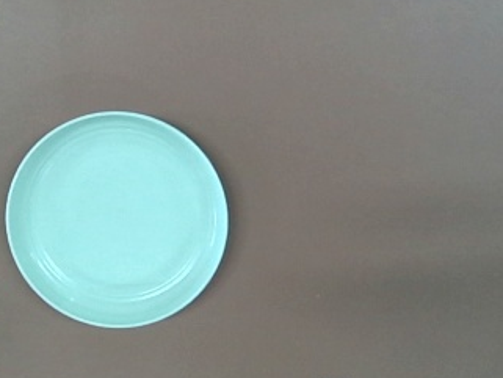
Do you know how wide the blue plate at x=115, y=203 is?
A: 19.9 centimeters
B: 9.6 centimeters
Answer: A
